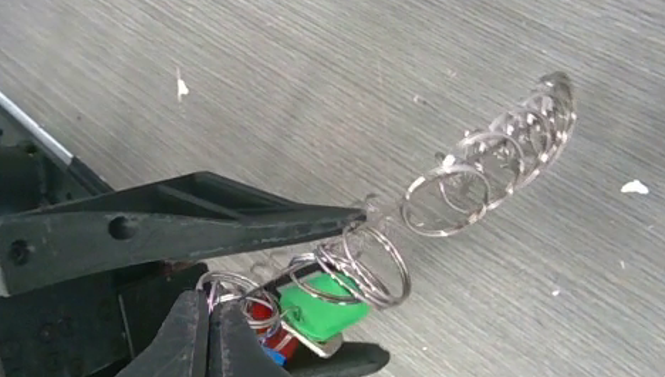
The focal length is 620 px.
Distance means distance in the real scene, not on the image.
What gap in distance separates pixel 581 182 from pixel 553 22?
0.081 m

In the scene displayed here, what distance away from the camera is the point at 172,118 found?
43.5 centimetres

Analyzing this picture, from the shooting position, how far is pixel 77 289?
0.647ft

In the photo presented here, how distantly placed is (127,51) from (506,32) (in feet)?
0.867

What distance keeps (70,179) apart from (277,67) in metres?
0.201

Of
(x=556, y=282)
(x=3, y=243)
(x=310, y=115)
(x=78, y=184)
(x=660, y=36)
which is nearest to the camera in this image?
(x=3, y=243)

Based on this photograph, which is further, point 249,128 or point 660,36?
point 249,128

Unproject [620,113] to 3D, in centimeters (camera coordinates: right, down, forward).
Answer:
(13.5, -3.5, 32.4)

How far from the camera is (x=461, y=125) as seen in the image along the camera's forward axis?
1.163ft

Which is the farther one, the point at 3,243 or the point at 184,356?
the point at 3,243

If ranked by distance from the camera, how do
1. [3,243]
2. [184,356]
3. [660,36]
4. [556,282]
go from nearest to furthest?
[184,356] < [3,243] < [660,36] < [556,282]

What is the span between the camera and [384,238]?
1.212ft

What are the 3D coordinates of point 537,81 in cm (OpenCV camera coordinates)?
(10.1, -5.3, 33.7)

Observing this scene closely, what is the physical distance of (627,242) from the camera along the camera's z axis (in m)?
0.326

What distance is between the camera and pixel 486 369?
356mm

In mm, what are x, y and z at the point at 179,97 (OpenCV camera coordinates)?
(-109, -65, 432)

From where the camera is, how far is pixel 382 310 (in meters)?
0.375

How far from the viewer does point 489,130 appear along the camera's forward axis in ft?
1.118

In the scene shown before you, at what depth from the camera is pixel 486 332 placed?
13.96 inches

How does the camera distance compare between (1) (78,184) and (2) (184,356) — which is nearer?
(2) (184,356)

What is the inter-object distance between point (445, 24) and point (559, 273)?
0.145 metres

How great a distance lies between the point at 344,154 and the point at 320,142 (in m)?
0.018

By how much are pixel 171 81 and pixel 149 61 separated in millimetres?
25
